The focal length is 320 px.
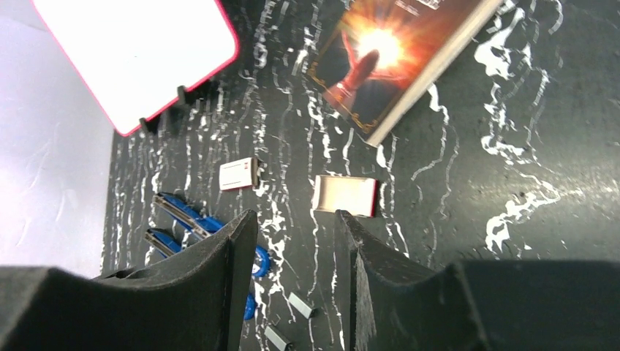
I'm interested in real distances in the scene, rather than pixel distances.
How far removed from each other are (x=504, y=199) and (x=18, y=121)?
3.083ft

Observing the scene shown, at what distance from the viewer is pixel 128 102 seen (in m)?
0.60

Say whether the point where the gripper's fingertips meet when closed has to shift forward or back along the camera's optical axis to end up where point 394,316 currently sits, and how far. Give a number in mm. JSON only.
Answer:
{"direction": "back", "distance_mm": 97}

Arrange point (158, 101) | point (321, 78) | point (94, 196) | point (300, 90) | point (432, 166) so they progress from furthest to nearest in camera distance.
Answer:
point (94, 196) → point (158, 101) → point (300, 90) → point (321, 78) → point (432, 166)

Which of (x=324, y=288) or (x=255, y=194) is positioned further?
(x=255, y=194)

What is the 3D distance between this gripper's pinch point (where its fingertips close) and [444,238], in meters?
0.18

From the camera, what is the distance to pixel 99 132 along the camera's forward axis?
0.83 meters

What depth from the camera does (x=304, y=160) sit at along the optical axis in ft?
1.28

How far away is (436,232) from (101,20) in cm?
60.8

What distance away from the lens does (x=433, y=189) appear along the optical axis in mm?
288

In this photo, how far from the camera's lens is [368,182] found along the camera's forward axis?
326 millimetres

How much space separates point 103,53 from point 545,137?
0.67 meters

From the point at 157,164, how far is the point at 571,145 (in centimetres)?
64.8

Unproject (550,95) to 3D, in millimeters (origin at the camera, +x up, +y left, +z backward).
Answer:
(64, -184, -241)

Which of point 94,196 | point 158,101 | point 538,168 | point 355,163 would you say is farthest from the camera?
point 94,196

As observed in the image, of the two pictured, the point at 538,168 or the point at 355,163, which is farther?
the point at 355,163

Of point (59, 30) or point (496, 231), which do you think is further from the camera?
point (59, 30)

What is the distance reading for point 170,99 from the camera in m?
0.53

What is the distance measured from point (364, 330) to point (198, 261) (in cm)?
4.5

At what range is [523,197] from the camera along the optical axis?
244 millimetres

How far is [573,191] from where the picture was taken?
226 mm

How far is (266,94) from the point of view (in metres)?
0.45

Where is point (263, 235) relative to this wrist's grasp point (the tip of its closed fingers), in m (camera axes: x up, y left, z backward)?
(-0.057, 0.054, -0.271)

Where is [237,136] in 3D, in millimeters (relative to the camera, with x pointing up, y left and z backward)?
(64, 112, -483)

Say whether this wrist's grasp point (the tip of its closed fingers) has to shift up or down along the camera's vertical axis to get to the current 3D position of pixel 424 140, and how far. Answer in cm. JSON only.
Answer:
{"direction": "up", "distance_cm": 5.3}

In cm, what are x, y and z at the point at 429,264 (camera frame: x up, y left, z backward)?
(-7.7, -10.6, -28.3)

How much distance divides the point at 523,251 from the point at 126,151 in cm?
79.7
